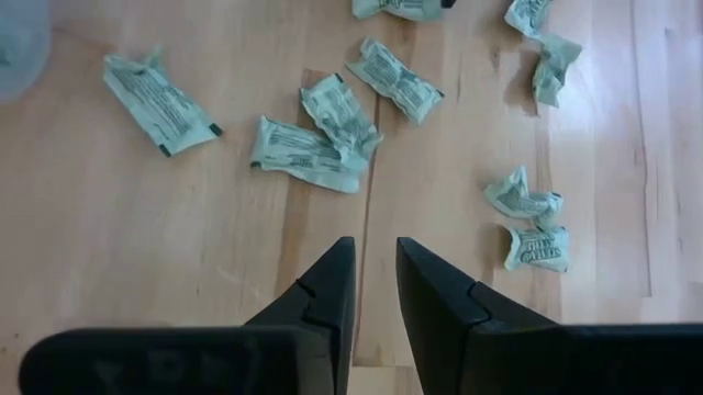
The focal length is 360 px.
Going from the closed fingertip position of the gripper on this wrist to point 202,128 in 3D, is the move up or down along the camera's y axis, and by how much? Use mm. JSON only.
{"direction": "up", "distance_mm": 50}

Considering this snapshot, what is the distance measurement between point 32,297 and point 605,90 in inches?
14.63

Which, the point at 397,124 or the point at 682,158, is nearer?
the point at 397,124

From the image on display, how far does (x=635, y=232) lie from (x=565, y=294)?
0.281 ft

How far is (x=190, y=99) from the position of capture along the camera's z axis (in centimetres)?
17.2

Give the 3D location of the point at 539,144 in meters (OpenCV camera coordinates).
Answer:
(0.131, -0.035, 0.244)

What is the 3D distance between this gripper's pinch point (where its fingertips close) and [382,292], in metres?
0.09

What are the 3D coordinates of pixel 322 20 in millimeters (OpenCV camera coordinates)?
(-15, -99, 202)

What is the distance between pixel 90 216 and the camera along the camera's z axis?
154 millimetres

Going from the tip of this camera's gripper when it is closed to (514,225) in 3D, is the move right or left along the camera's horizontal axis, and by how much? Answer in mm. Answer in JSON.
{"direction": "right", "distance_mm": 96}

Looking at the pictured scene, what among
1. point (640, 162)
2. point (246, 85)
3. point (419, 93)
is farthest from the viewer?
point (640, 162)

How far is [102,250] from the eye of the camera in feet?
0.51

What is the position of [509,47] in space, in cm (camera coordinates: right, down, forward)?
(11.1, -10.2, 24.6)

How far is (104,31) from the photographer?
0.540 feet

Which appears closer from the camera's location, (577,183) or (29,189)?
(29,189)

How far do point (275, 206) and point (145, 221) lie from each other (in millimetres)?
58

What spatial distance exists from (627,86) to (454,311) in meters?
0.32

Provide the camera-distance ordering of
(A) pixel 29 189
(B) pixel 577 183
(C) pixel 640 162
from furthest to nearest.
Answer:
(C) pixel 640 162
(B) pixel 577 183
(A) pixel 29 189

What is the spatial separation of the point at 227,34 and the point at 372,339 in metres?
0.17

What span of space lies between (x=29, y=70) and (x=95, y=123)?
3.1cm

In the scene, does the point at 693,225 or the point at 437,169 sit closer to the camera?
the point at 437,169

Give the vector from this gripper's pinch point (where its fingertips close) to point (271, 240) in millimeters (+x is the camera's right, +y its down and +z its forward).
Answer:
(-48, 4, 69)

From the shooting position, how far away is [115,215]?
0.16m

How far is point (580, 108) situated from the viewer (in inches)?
10.31

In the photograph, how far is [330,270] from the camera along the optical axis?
8.2cm

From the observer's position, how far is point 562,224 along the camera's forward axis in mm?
242

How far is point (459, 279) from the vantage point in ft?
0.25
